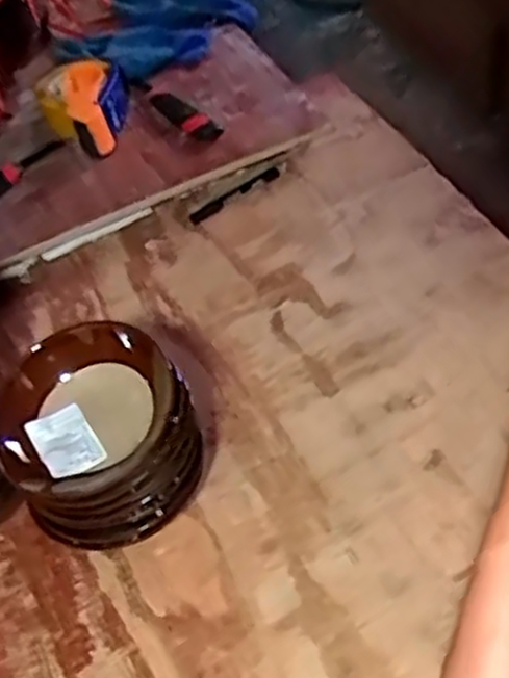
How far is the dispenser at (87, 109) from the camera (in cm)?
108.6
